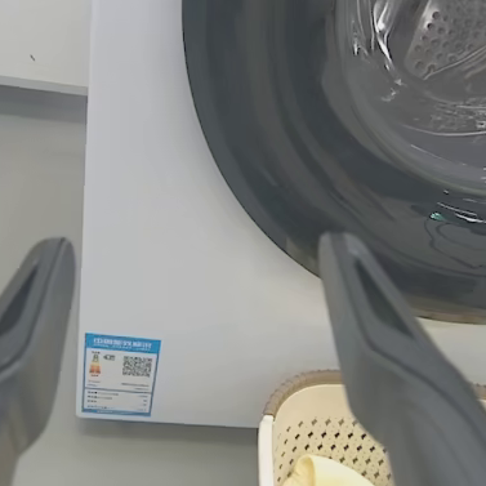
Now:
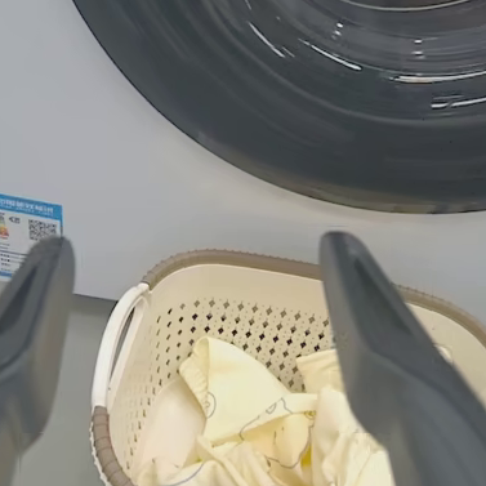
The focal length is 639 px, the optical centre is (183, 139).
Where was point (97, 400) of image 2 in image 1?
out of view
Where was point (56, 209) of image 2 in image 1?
[154, 344]
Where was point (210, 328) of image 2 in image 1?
[310, 446]
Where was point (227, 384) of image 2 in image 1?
out of view
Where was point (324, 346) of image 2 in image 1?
hidden
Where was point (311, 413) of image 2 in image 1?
out of view
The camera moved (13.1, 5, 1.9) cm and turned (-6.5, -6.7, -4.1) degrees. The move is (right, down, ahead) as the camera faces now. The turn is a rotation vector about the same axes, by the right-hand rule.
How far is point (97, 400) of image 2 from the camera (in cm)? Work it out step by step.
In image 1: out of view, so can't triangulate
Depth by eye ≈ 37.6 cm
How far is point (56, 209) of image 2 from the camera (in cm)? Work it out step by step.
In image 1: (154, 344)
Lens distortion: small
Corrected for the turn = (154, 344) rotated by (6.5, 6.7, 4.1) degrees = (217, 267)
Shift in x = 217 - 56 = 161 px
Pixels from centre = 217 - 183 = 34 px
Depth = (focal length · move right - pixels from centre · move ahead) / shift = (639 · 13.1 - 34 · 1.9) / 161 = (8370.9 - 64.6) / 161 = 8306.3 / 161 = 51.6 cm
